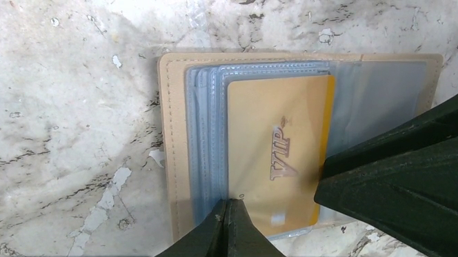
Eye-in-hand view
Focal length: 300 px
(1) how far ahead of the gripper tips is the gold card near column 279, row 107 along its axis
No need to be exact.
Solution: 3 centimetres
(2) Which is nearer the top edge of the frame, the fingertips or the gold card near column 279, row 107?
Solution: the gold card near column 279, row 107
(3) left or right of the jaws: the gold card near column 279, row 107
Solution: right
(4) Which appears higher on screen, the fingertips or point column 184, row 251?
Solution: the fingertips
